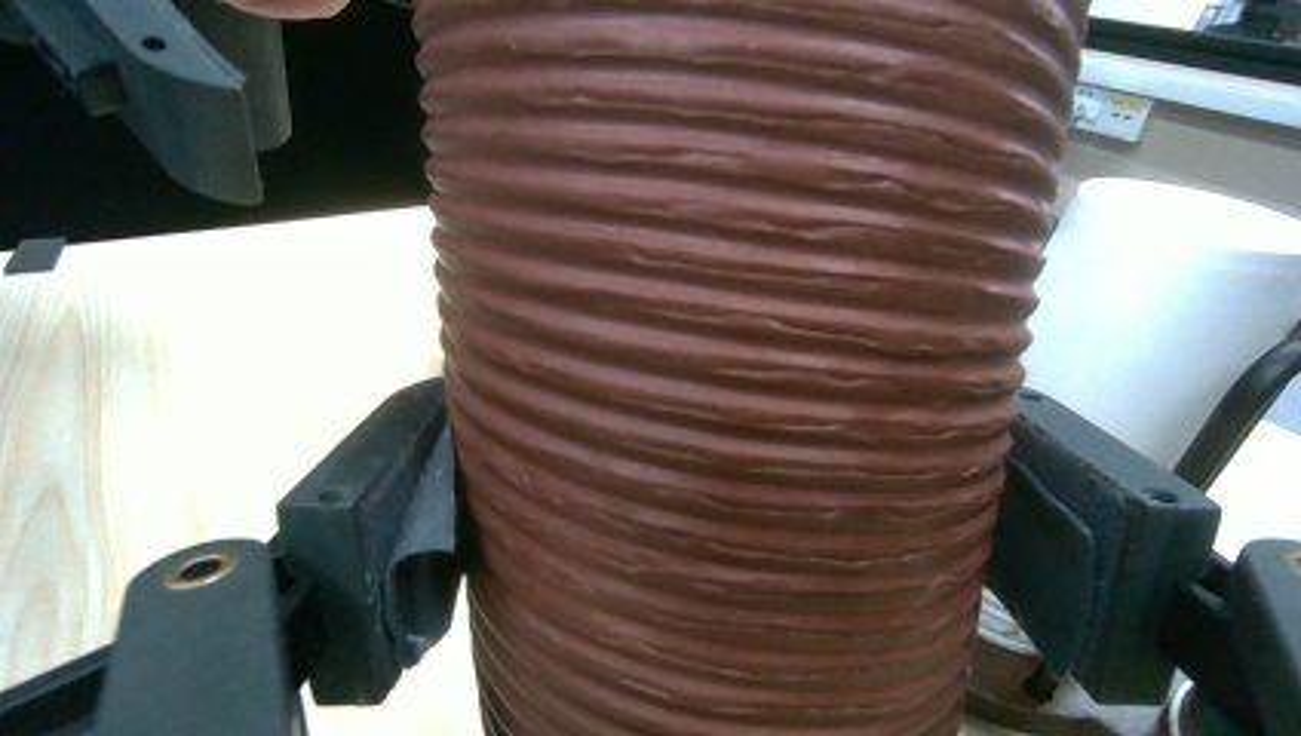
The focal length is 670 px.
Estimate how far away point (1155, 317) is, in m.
0.159
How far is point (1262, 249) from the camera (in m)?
0.149
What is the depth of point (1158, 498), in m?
0.061
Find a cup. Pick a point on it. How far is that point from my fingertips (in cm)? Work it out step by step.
Where the fingertips would meet: at (703, 408), depth ≈ 11.2 cm
Cup: at (737, 369), depth ≈ 5.5 cm
Ahead = object depth - fingertip depth = 5.5 - 11.2 = -5.7 cm
Right of the fingertips ≈ -0.2 cm
Down from the fingertips ≈ -0.6 cm
Straight-line distance = √(ahead² + right² + down²) = √((-5.7)² + (-0.2)² + (-0.6)²) = 5.7 cm
